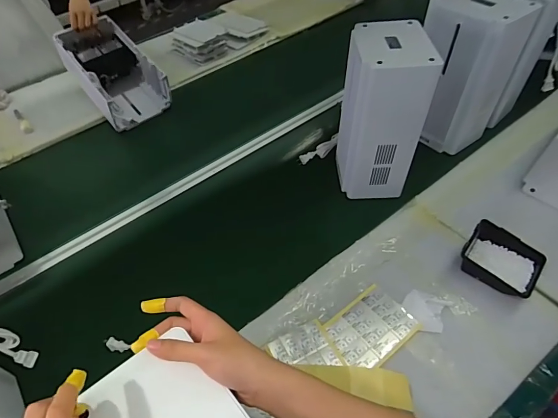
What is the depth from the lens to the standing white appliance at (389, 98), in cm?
87.7
